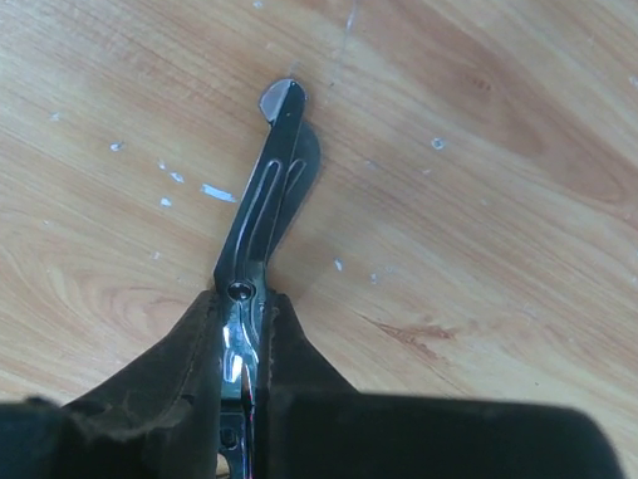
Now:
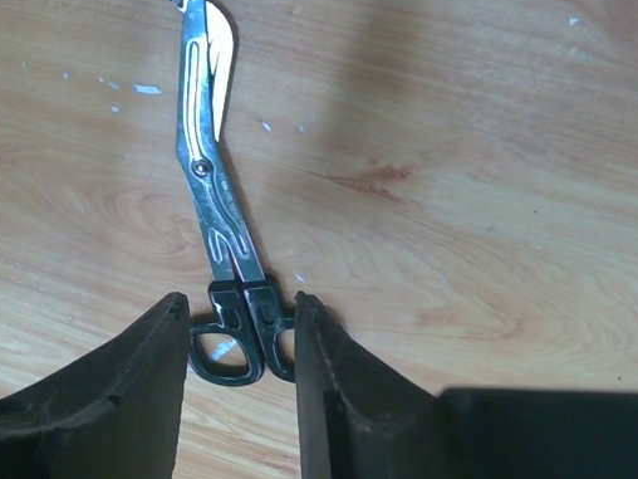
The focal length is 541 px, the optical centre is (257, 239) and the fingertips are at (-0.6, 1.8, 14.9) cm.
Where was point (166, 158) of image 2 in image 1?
[206, 267]
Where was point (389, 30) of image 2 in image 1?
[501, 217]
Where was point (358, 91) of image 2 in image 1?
[446, 258]
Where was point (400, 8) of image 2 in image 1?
[520, 201]
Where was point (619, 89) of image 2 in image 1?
out of view
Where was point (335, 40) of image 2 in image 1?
[448, 209]
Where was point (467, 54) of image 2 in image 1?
[553, 255]
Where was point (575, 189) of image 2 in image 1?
[574, 372]
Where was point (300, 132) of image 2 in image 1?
[371, 279]
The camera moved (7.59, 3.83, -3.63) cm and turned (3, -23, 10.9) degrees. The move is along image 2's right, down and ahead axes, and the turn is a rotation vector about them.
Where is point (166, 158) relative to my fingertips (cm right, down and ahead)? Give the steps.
Match in image 1: (206, 267)
Lens distortion: small
Corrected for the turn = (206, 267) rotated by (-3, 23, -10.9) degrees = (437, 286)
Shift in x = 437 - 166 = 271 px
Pixels from centre = 437 - 257 = 180 px
Depth = (focal length * move right - pixels from centre * move ahead) / shift = (541 * 7.59 - 180 * (-3.63)) / 271 = (4106.19 - (-653.4)) / 271 = 4759.59 / 271 = 17.6 cm
Right of the camera = (x - centre x) * depth / focal length = (166 - 257) * 17.6 / 541 = -3.0 cm
Down from the camera = (y - centre y) * depth / focal length = (158 - 239) * 17.6 / 541 = -2.6 cm
From the fingertips = (right, down, depth) - fingertips = (-3.0, -2.6, 17.6) - (-0.6, 1.8, 14.9) = (-2.4, -4.4, 2.7) cm
Would the fingertips close on that exact spot? no
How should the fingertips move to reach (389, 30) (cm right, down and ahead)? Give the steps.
Match in image 1: (501, 217)
Lens distortion: small
Corrected for the turn = (501, 217) rotated by (-3, 23, -10.9) degrees = (829, 156)
Shift in x = 829 - 389 = 440 px
Pixels from centre = 829 - 257 = 572 px
Depth = (focal length * move right - pixels from centre * move ahead) / shift = (541 * 7.59 - 572 * (-3.63)) / 440 = (4106.19 - (-2076.36)) / 440 = 6182.55 / 440 = 14.1 cm
Right of the camera = (x - centre x) * depth / focal length = (389 - 257) * 14.1 / 541 = 3.4 cm
Down from the camera = (y - centre y) * depth / focal length = (30 - 239) * 14.1 / 541 = -5.4 cm
From the fingertips = (right, down, depth) - fingertips = (3.4, -5.4, 14.1) - (-0.6, 1.8, 14.9) = (4.0, -7.2, -0.8) cm
Would the fingertips close on that exact spot? no
